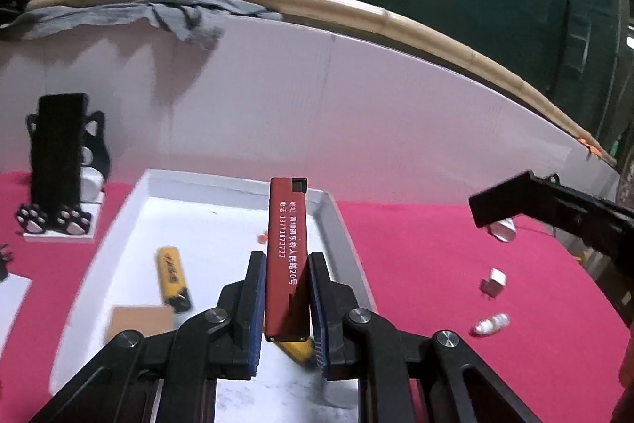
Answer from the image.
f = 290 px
Query: camera to the shallow tray near (x=213, y=218) distance pls
No need to be exact.
Result: About 365 millimetres.
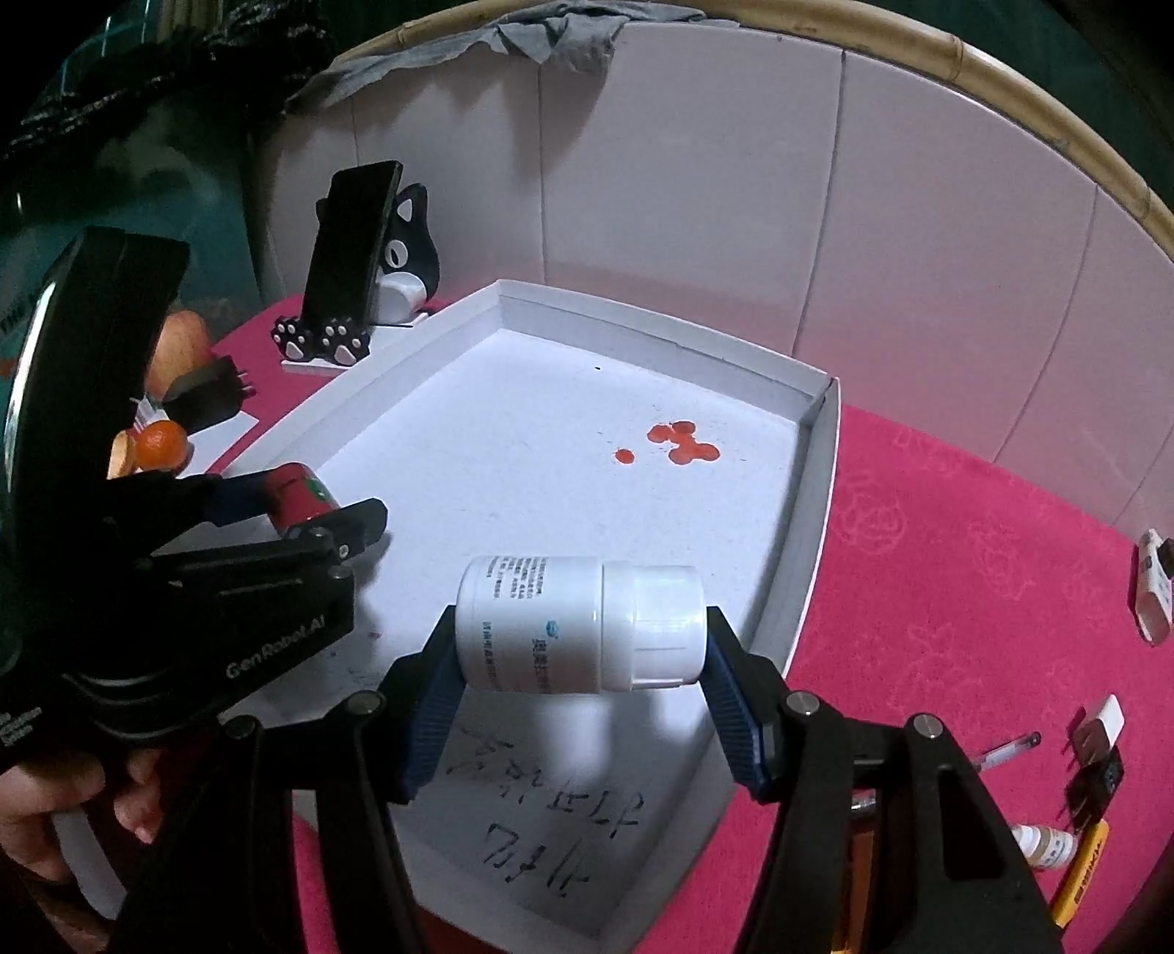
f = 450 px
Query: camera to the white pill bottle near (x=540, y=624) distance pls
No need to be exact.
Result: About 97 millimetres.
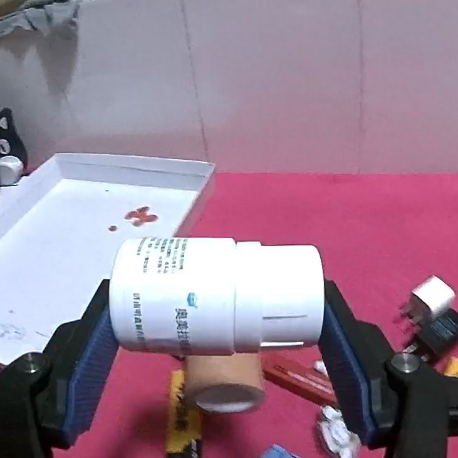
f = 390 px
Query: camera to the white pill bottle distance pls
No need to be exact.
Result: About 97 millimetres.
